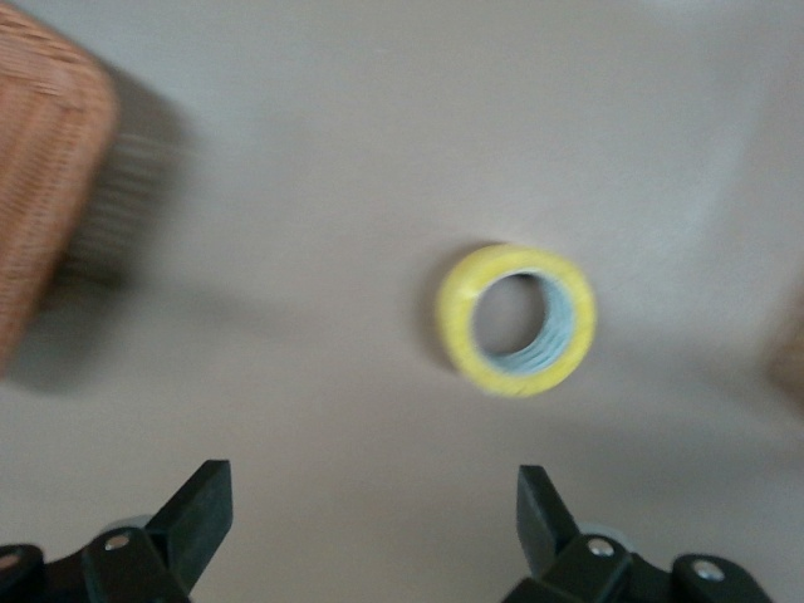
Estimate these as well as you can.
If the hand sits mid-frame, which side of it, right or left, has less room to spare because of the wicker basket at (44, 151)? Left
If someone said the camera shows the tape at (516, 320) on the gripper's left, would you agree or disagree? Disagree
